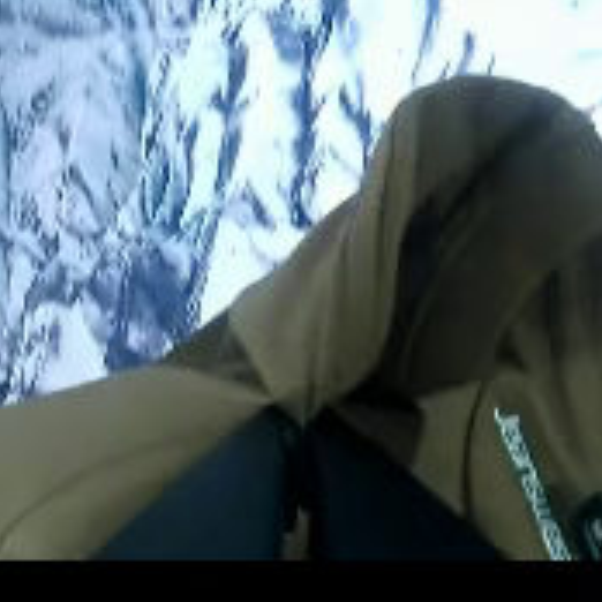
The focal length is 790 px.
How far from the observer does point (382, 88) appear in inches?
10.26

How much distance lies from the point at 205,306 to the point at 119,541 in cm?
20.7

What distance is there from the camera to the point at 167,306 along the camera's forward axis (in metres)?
0.317

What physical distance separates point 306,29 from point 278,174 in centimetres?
5.0

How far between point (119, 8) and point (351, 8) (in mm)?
107

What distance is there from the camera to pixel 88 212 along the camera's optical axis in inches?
13.26

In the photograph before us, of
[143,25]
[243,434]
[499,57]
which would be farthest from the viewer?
[143,25]

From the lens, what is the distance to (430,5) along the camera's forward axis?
0.250m

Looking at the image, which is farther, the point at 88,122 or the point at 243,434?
the point at 88,122

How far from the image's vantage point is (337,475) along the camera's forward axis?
4.93 inches

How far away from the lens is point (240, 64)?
11.42 inches

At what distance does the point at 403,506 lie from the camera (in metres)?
0.114

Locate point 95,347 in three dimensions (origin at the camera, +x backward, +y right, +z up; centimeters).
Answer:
(-34.1, -8.9, -2.0)

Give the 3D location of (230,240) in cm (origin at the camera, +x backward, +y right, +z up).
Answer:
(-29.8, -2.7, 2.3)

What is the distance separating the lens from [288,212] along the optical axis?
28.3cm

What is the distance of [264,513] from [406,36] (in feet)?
0.611

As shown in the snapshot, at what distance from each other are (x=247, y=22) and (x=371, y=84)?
0.057m

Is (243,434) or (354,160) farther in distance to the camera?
(354,160)

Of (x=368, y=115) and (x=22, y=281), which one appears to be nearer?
(x=368, y=115)

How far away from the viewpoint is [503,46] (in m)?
0.239

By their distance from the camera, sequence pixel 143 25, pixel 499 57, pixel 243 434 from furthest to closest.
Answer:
pixel 143 25 → pixel 499 57 → pixel 243 434

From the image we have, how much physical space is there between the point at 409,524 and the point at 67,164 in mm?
274

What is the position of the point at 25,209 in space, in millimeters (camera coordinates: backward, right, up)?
(-357, -124, 42)
